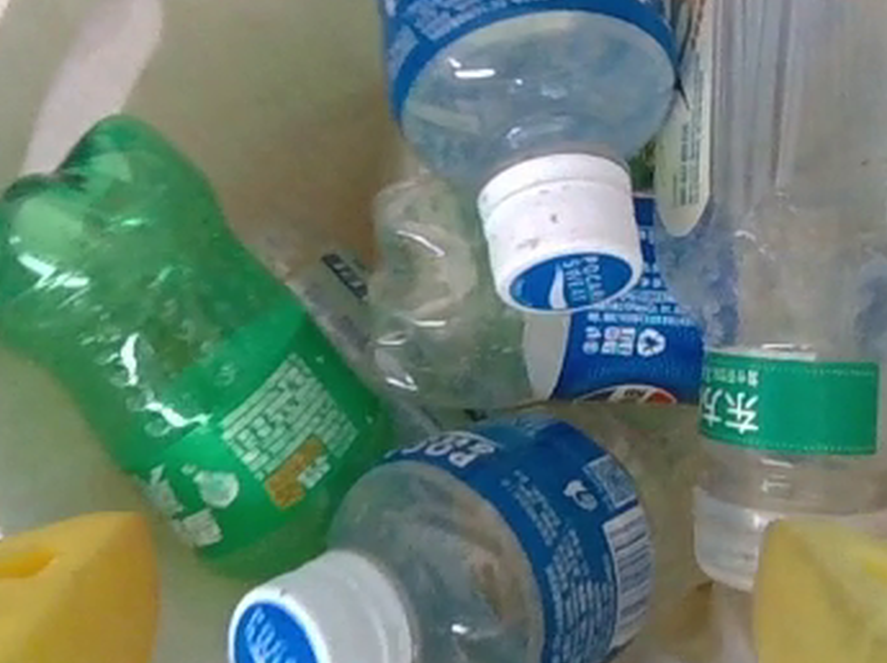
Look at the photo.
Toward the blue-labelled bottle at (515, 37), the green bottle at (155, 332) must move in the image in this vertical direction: up.
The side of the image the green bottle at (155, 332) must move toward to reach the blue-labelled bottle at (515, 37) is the right.
